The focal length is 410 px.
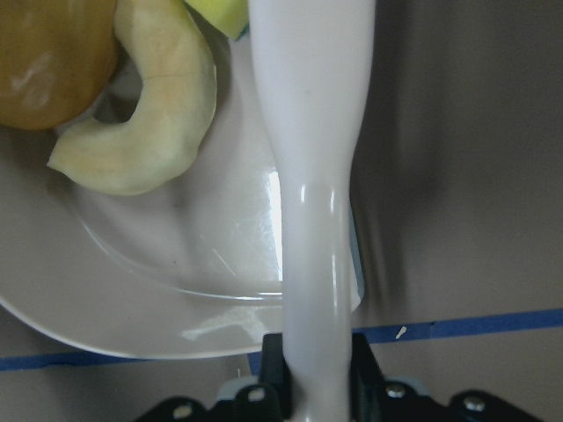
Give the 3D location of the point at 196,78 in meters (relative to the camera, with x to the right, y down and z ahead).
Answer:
(-0.037, -0.058, 0.177)

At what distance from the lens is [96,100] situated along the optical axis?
207 mm

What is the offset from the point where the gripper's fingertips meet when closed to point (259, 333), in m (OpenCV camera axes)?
(-0.024, 0.005, 0.050)

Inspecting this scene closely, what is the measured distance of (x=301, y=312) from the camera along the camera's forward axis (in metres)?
0.128

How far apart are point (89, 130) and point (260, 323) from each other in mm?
129

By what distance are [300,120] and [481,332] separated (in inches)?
6.22

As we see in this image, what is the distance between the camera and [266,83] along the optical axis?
0.413 feet

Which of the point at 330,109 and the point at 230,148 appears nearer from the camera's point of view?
the point at 330,109

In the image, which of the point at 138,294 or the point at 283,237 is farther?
the point at 138,294

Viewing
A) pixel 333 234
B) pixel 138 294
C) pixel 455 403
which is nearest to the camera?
pixel 455 403

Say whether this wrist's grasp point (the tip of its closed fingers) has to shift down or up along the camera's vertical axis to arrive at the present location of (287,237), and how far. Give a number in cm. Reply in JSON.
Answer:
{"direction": "up", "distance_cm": 5.0}

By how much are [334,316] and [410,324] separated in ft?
0.343

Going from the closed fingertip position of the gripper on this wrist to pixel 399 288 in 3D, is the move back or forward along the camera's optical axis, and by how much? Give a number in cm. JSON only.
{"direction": "forward", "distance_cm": 5.1}

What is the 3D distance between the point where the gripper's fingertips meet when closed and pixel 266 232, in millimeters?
73

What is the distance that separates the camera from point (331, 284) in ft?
0.416

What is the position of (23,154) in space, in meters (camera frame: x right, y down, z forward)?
(-0.133, -0.030, 0.208)

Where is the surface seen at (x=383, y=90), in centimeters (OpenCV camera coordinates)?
(4.7, -5.7, 19.0)

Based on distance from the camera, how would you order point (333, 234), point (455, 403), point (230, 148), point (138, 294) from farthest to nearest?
point (138, 294) > point (230, 148) > point (333, 234) > point (455, 403)

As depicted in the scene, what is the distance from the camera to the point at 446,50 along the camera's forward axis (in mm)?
181

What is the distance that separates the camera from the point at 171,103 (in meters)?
0.178

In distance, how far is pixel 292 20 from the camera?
11.8 centimetres

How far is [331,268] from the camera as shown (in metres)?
0.127

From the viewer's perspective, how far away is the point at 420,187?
19.7cm

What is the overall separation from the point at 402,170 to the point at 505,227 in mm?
56

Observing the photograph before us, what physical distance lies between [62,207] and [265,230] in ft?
0.380

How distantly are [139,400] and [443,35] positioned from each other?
0.266 meters

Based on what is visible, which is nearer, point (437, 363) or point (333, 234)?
point (333, 234)
